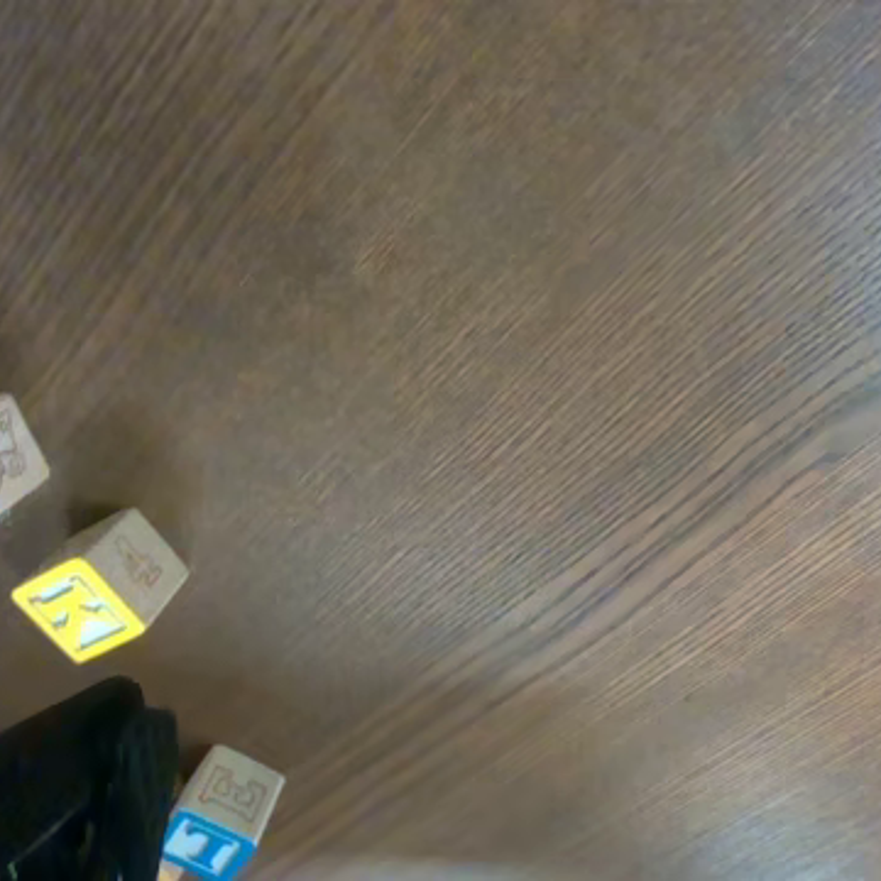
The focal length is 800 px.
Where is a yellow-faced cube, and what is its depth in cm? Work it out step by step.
Location: (64, 598)
Endpoints: (41, 572), (116, 647)
Size in pixels = √((116 − 41)² + (647 − 572)²) = 106 px
True size ≈ 3.1 cm
Distance from the camera = focal length × true size ÷ size in pixels = 800 × 3.1 ÷ 106 = 23.4 cm
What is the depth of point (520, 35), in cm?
19.2
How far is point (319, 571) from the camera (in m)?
0.263
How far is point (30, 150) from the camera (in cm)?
20.9
